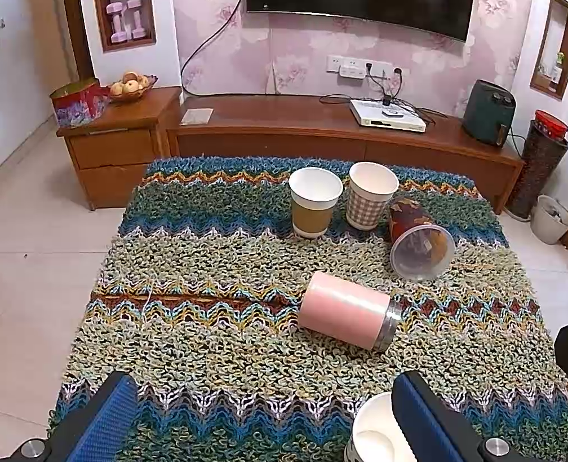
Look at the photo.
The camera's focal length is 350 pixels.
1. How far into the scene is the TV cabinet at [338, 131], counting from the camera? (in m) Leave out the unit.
1.443
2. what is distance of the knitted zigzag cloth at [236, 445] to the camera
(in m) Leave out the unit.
0.287
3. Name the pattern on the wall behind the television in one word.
Floral
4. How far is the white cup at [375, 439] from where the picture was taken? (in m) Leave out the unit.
0.240
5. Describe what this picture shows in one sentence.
Several cups, some upright and some lying on their sides, sit on a colorful textured cloth in a living room, with a gripper's fingers at the bottom and a long wooden TV cabinet behind.
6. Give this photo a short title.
Cups on a Colorful Cloth
